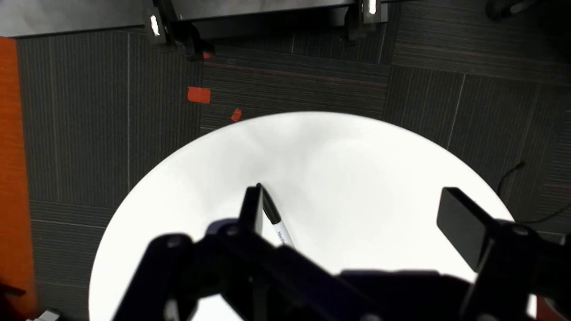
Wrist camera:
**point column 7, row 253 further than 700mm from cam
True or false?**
True.

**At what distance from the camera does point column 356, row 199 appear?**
411mm.

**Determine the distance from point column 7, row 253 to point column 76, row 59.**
800mm.

